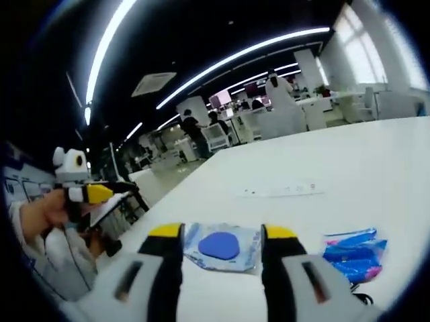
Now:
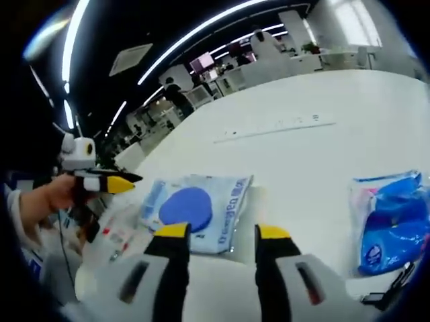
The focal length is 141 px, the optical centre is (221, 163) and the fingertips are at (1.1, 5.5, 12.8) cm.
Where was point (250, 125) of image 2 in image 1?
[265, 187]
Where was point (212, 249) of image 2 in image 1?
[241, 268]
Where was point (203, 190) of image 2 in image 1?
[232, 234]
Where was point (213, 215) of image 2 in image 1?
[240, 250]
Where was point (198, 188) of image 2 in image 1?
[229, 233]
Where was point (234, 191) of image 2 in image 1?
[254, 237]
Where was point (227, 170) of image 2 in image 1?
[248, 222]
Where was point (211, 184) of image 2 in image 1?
[238, 231]
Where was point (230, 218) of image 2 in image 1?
[253, 252]
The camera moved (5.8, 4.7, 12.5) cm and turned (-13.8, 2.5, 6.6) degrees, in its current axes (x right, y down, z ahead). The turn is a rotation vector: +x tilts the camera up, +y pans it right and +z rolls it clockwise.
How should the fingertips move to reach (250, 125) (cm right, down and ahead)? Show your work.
In image 1: (265, 187)
Lens distortion: too large to triangulate
Estimated depth ≈ 34.2 cm
Right of the camera ≈ 7.4 cm
Down from the camera ≈ -9.6 cm
Offset = (right, down, depth) − fingertips = (7.4, -9.6, 34.2) − (1.1, 5.5, 12.8) = (6.3, -15.1, 21.4) cm
Would the fingertips close on that exact spot? no
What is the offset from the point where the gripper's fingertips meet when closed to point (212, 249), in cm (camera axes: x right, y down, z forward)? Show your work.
In image 1: (241, 268)
Lens distortion: too large to triangulate
Estimated depth ≈ 13.3 cm
Right of the camera ≈ -0.9 cm
Down from the camera ≈ 9.4 cm
Offset = (right, down, depth) − fingertips = (-0.9, 9.4, 13.3) − (1.1, 5.5, 12.8) = (-2.0, 3.9, 0.5) cm
Would the fingertips close on that exact spot? no
